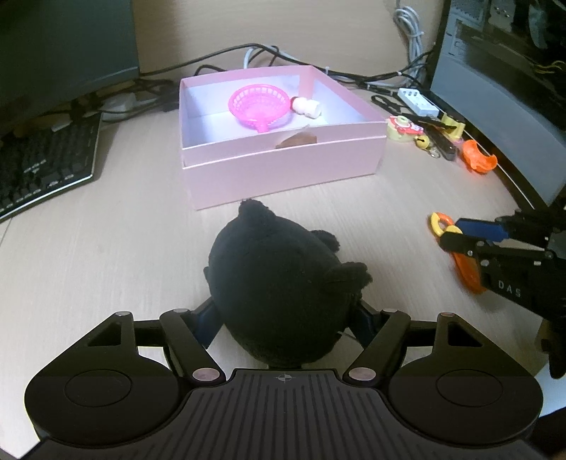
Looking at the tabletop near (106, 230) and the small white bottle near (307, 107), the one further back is the small white bottle.
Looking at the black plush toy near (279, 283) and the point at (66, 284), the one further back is the point at (66, 284).
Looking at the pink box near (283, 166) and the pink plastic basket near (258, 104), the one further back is the pink plastic basket.
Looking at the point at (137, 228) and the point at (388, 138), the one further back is the point at (388, 138).
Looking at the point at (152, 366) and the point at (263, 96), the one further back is the point at (263, 96).
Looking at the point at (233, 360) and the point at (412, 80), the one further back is the point at (412, 80).
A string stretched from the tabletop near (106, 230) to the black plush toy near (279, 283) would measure 209mm.
